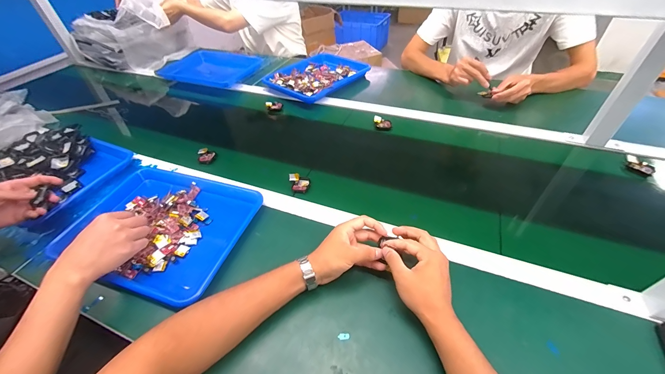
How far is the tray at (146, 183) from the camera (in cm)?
56.1
